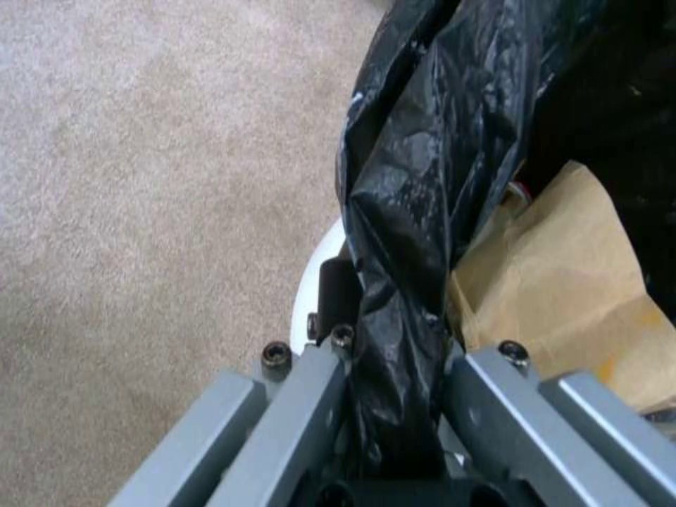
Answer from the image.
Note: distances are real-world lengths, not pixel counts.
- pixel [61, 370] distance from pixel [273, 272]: 27 cm
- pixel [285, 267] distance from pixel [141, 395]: 22 cm
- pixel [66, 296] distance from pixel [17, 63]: 34 cm
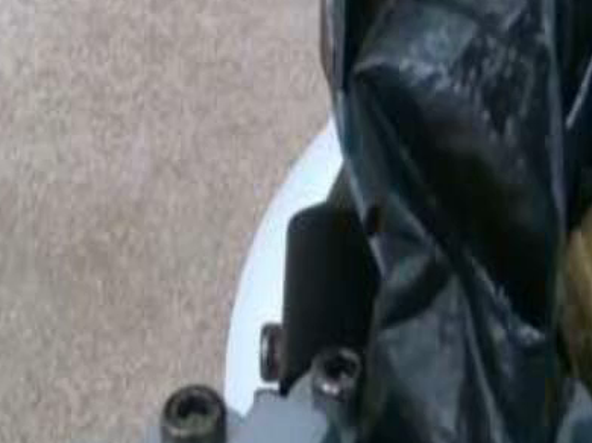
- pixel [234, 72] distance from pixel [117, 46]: 10 cm
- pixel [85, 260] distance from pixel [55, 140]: 9 cm
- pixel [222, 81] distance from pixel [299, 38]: 9 cm
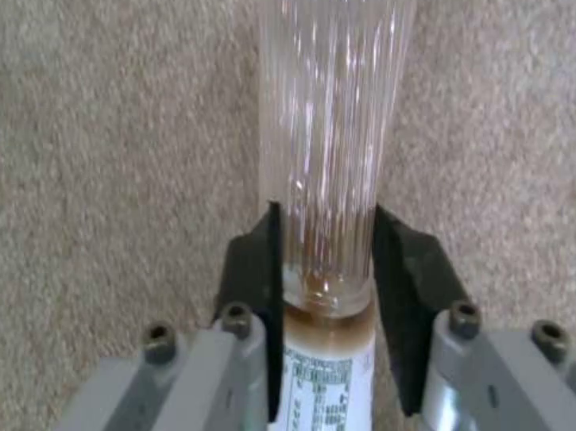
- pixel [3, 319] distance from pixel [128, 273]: 7 cm
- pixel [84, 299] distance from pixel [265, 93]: 11 cm
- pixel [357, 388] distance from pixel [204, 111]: 10 cm
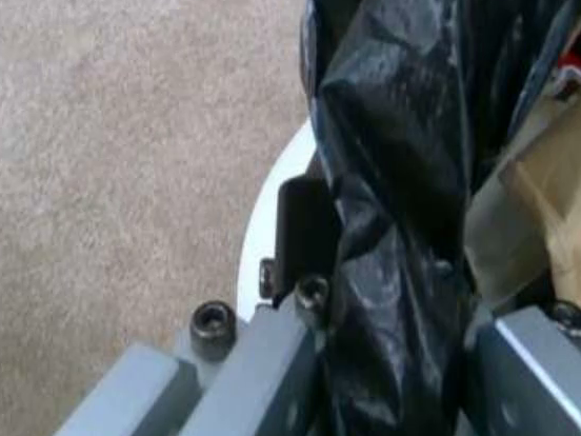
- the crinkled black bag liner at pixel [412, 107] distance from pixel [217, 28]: 57 cm
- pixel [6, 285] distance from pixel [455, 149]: 45 cm
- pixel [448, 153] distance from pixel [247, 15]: 59 cm
